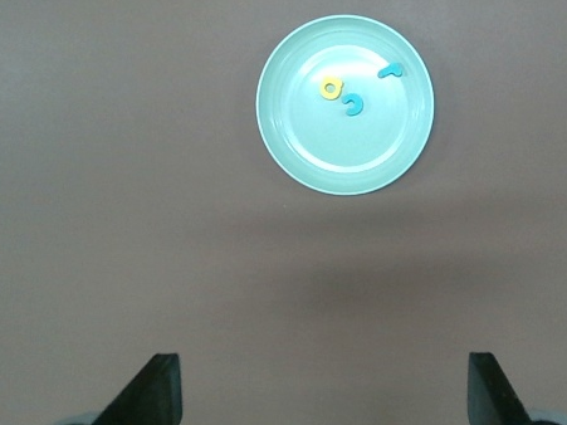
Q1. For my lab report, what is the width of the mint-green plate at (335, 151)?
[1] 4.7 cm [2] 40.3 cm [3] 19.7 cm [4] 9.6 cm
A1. [3]

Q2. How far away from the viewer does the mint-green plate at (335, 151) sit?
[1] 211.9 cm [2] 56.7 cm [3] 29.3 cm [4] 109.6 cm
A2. [2]

